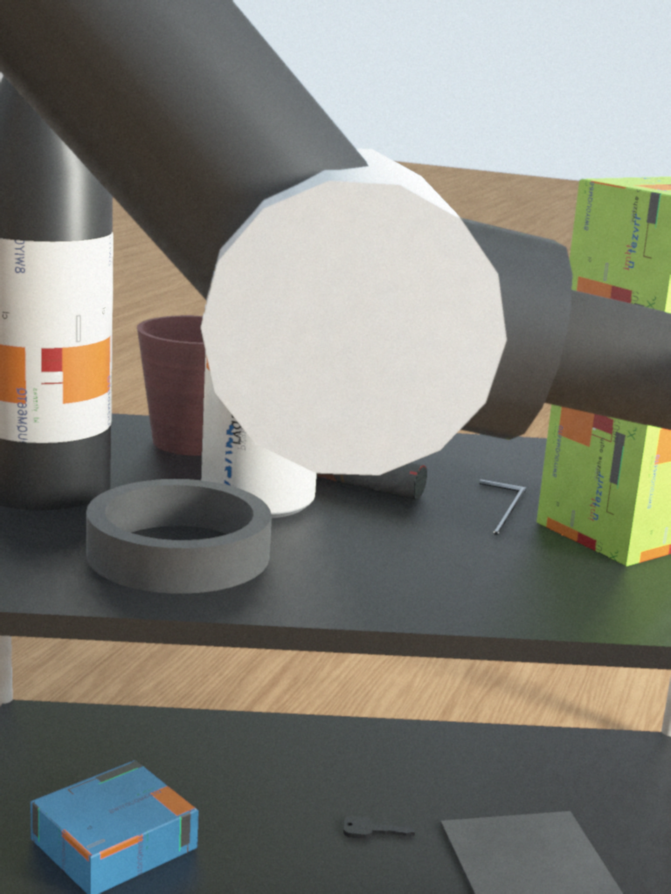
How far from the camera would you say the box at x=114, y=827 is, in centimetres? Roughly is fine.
76
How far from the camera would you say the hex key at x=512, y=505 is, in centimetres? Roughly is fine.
75
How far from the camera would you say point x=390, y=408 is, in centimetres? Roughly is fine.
40
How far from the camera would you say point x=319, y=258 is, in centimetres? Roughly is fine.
39
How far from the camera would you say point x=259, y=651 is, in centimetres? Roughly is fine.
107
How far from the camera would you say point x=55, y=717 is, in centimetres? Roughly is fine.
93
